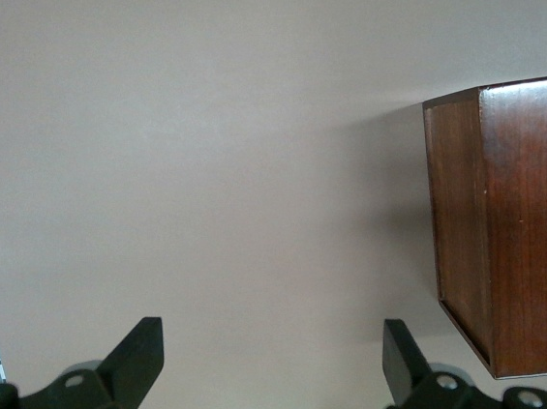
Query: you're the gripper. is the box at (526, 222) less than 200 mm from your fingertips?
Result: no
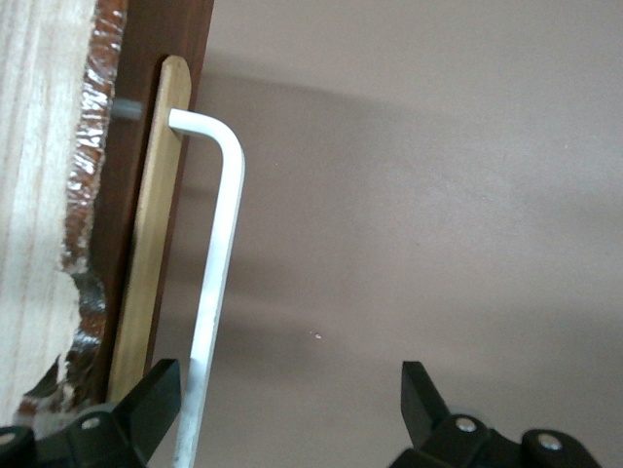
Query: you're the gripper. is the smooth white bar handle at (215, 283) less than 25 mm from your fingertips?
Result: no
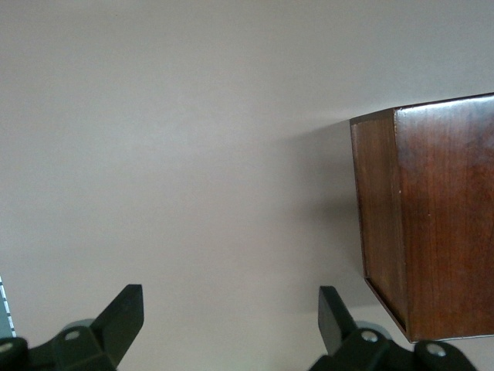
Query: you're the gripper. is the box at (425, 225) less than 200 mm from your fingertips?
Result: no
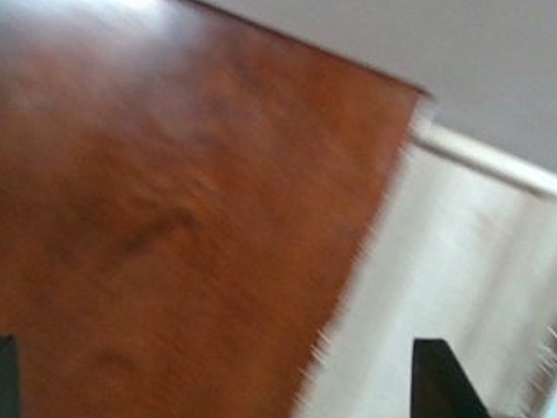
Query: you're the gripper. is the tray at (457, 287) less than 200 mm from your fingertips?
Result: no
